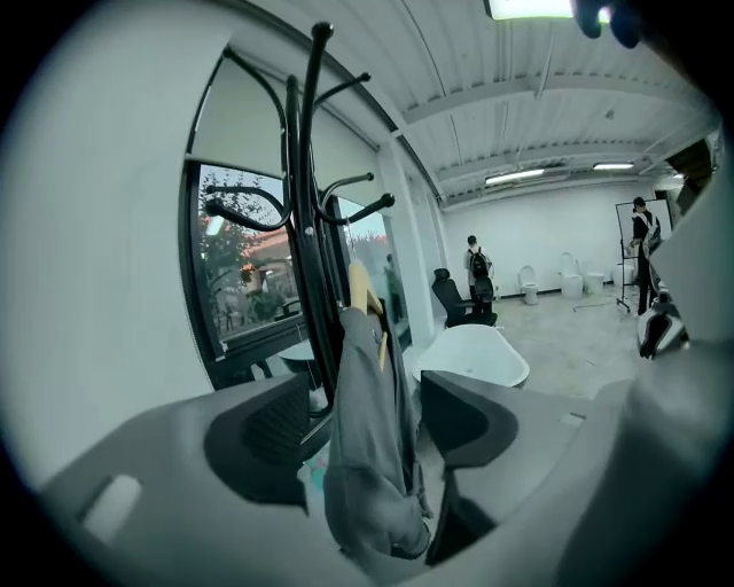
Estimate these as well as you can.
How far is the surface at (273, 299) from where the picture was taken? No need to be exact.
Answer:
Looks like 2 feet.
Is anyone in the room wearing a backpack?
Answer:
Yes, a person standing toward the back has a backpack on.
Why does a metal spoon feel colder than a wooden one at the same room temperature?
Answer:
Metal conducts heat away from your hand faster than wood does.
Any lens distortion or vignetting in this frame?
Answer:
Yes, it has strong fisheye distortion, and the corners are dark.
How much depth separates the black coat rack at (299, 206) from the surface at (512, 278)? No need to be exact.
Answer:
Looks like 10 feet.
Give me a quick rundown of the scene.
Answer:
It's a wide fisheye view of a white room with a corrugated ceiling, with a garment on a hanger and the gripper in the foreground. A white bathtub and an office chair sit further back, with toilets along the far wall. Two people are standing in the background, and windows on the left look out on trees.
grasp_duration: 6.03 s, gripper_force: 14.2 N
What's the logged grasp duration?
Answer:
6.03 s
distance the surface at (492, 175) and the black coat rack at (299, 206)
No need to be exact.
Answer:
Somewhere around 12 feet.
